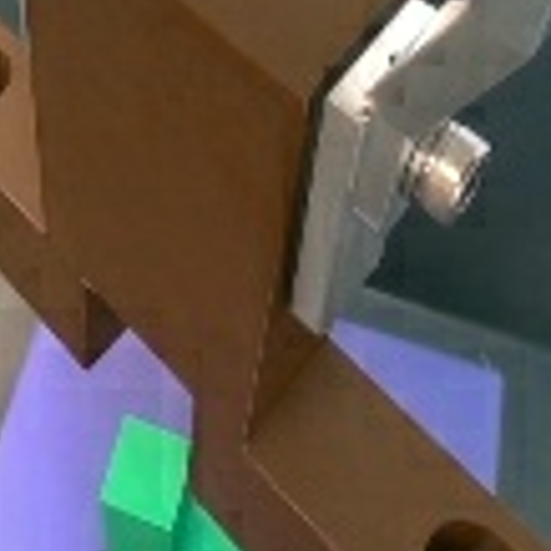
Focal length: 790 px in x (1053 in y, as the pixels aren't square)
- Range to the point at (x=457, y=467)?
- 17.0 cm
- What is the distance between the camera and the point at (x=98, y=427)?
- 36.9 cm
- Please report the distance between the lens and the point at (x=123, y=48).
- 12.7 cm
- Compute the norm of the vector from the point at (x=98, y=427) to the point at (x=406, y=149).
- 28.6 cm
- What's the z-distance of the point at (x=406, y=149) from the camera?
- 11.1 cm
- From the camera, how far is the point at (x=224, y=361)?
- 15.1 cm
